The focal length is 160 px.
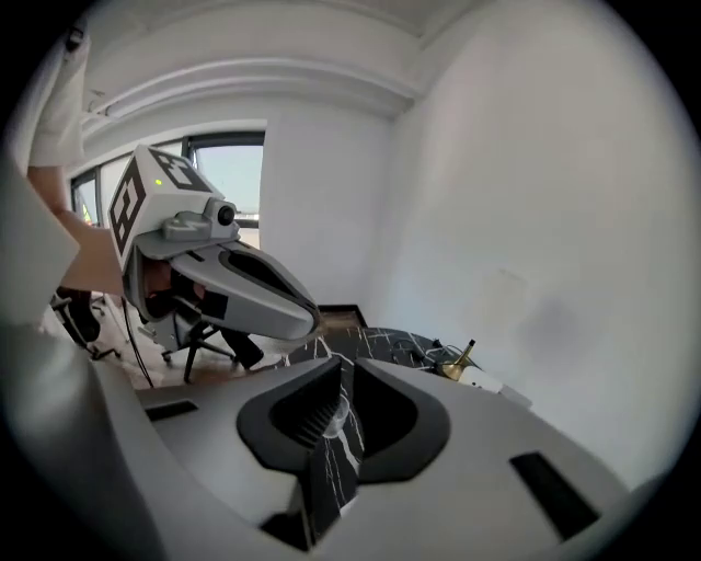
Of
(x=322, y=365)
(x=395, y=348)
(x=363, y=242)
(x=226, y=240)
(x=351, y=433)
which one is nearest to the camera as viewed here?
(x=322, y=365)

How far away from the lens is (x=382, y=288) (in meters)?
1.421

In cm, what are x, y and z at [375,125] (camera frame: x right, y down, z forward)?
(23.4, -143.3, 120.9)

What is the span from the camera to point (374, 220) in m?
1.593

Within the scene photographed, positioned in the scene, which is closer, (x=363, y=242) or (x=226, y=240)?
(x=226, y=240)

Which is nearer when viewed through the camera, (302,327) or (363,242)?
(302,327)

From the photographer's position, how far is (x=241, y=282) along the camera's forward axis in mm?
96

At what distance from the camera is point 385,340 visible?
0.631 m

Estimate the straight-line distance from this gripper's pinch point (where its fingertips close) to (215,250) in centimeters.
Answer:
12.4

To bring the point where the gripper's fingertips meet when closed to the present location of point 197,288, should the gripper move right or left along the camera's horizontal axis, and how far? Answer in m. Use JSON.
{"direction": "left", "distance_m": 0.085}

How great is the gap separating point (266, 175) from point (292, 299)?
5.148 feet

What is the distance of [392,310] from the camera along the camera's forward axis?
1237 millimetres

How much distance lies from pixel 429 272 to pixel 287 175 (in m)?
1.353

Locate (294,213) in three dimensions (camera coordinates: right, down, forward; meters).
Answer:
(-0.501, -0.594, 1.391)

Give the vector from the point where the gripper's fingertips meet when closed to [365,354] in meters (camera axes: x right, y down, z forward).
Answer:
(0.061, 0.212, 0.448)

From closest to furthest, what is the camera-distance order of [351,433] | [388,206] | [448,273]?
[351,433] → [448,273] → [388,206]

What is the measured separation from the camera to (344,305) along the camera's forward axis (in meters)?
1.910

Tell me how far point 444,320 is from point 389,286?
60.5cm

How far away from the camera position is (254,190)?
142.1cm

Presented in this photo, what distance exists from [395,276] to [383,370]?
118.5cm

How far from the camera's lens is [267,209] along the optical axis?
4.340ft

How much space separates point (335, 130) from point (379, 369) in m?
1.734

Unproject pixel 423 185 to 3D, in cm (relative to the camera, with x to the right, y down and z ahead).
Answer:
(46.1, -58.9, 91.5)

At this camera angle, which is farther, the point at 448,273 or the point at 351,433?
the point at 448,273

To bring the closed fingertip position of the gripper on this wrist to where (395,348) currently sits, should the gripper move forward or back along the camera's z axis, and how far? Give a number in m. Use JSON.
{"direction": "forward", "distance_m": 0.487}

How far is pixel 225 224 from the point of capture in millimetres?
124

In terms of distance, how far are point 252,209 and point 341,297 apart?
1.344 m
